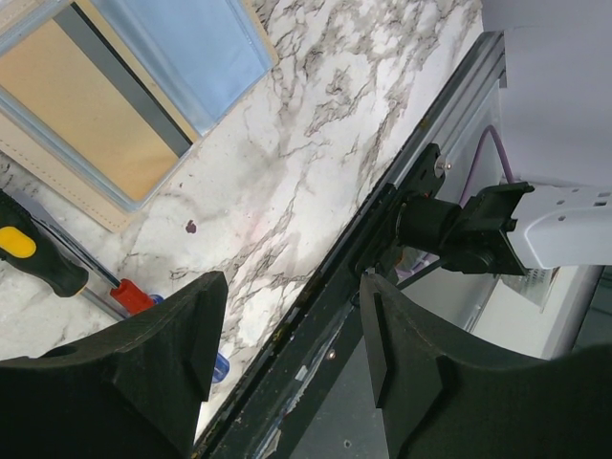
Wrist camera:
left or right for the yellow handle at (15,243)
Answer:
left
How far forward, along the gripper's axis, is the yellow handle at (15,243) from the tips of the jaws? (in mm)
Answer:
21
